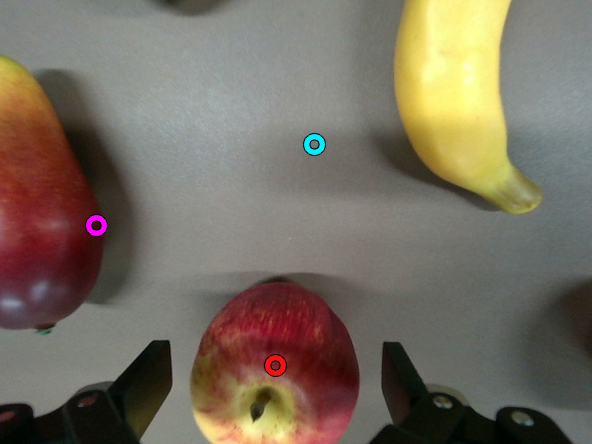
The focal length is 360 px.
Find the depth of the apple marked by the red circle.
13.2 cm

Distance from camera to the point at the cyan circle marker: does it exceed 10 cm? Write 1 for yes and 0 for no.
1

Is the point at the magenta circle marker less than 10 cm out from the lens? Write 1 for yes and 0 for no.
0

